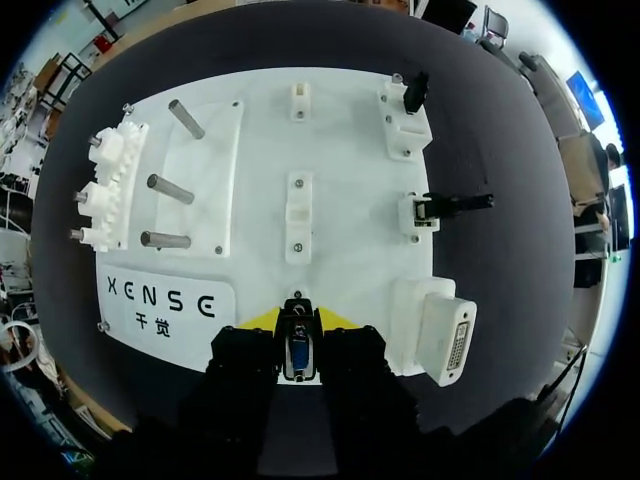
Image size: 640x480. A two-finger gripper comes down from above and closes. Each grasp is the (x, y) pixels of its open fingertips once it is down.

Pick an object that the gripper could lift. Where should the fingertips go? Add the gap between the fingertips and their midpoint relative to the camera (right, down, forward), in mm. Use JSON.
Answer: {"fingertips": [[276, 101], [324, 101]], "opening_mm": 37, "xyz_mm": [-6, -100, 137]}

